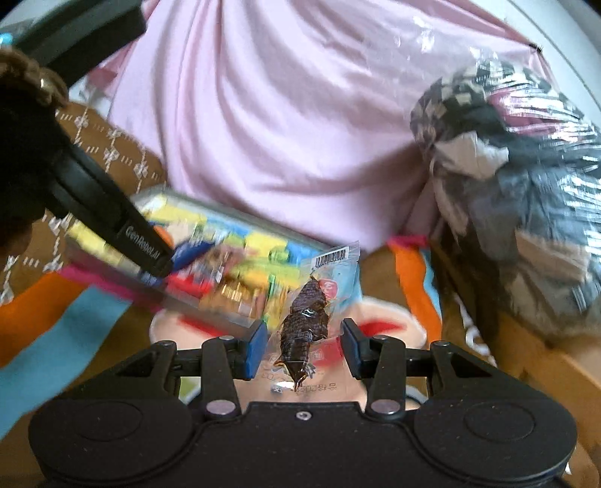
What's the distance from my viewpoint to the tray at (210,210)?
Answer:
Around 48.5 cm
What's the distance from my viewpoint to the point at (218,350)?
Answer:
Around 8.4 cm
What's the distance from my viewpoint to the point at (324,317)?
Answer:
Around 13.7 cm
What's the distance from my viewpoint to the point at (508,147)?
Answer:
Around 28.7 cm
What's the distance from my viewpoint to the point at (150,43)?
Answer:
Around 42.5 cm
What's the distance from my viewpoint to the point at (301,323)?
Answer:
Around 13.3 cm
